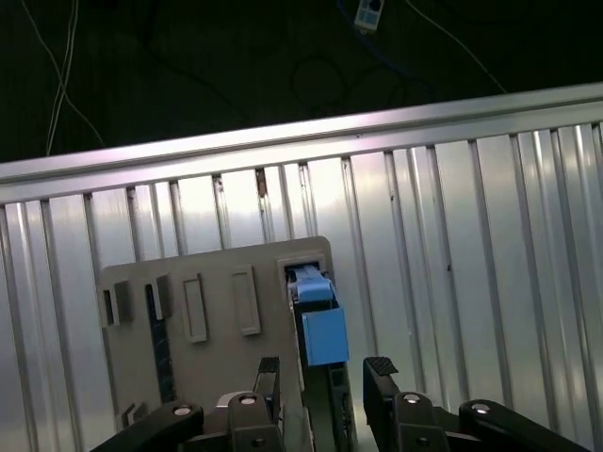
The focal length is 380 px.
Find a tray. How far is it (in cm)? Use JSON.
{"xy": [208, 283], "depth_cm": 33.2}
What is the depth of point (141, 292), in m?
0.332
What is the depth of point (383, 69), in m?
1.193
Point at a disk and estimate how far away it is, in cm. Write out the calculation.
Position in the image: (316, 325)
Endpoints: (322, 310), (328, 365)
Apparent span = √((328 - 322)² + (365 - 310)²) = 55 px
True span ≈ 2.7 cm
Depth = focal length × true span / apparent span = 380 × 2.7 / 55 = 18.7 cm
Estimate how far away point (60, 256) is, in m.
0.339
